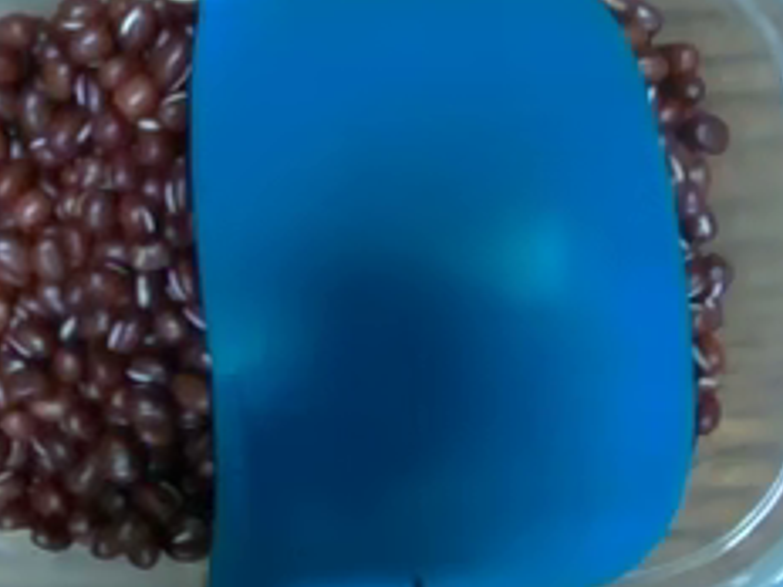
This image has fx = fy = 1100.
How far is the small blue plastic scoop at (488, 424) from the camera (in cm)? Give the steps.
Real size ≈ 4.9 cm
Endpoints: (215, 415), (691, 432)
Apparent size = √((691 − 215)² + (432 − 415)²) = 476 px
Depth = focal length × real size / apparent size = 1100 × 4.9 / 476 = 11.3 cm
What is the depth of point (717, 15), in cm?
18.5
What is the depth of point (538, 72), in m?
0.112
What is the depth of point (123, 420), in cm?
17.4
